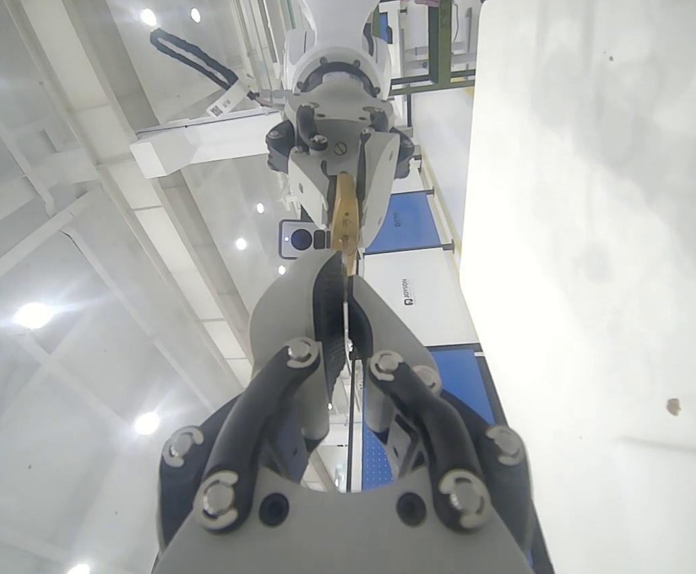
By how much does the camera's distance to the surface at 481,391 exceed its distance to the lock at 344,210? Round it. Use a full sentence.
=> Along the optical axis, the surface at 481,391 is offset behind the lock at 344,210 by 2.2 metres.
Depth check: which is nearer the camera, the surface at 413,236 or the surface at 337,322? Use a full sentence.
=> Of the surface at 413,236 and the surface at 337,322, the shallower in depth is the surface at 337,322.
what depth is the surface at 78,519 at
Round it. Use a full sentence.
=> The camera sees the surface at 78,519 at a depth of 2.9 metres.
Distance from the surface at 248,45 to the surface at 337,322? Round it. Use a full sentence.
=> The Euclidean distance from the surface at 337,322 to the surface at 248,45 measures 5.7 metres.
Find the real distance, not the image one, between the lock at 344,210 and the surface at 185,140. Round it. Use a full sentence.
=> The surface at 185,140 lies at a distance from the lock at 344,210 of about 4.4 metres.
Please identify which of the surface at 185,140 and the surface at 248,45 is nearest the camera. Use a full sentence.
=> Of the surface at 185,140 and the surface at 248,45, the camera is closer to the surface at 185,140.
